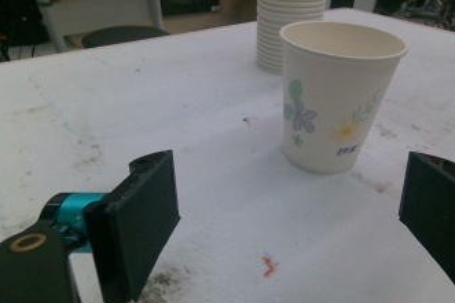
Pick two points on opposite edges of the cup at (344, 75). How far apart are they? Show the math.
True size ≈ 9.9 cm
Edge pixels: (344, 24), (344, 171)
Apparent size = 171 - 24 = 147 px
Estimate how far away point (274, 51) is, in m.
0.321
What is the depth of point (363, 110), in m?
0.170
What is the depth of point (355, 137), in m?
0.184
